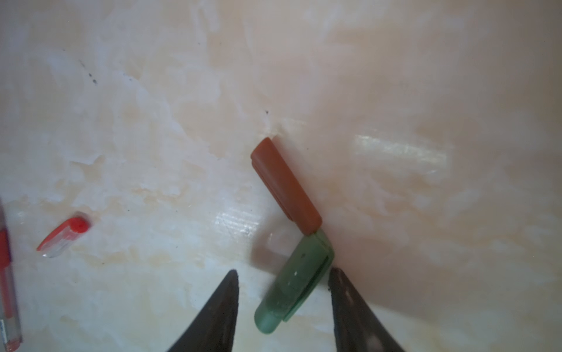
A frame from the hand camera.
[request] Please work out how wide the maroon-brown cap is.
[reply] 1.3 cm
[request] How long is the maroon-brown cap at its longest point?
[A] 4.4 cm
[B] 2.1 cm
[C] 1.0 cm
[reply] A
